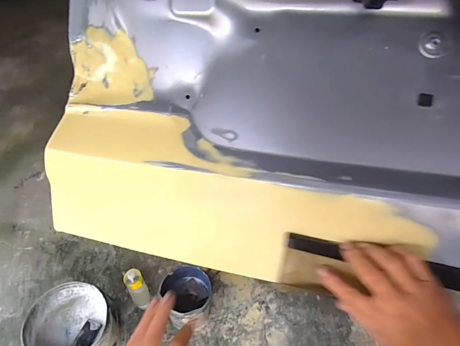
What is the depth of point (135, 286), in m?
1.382
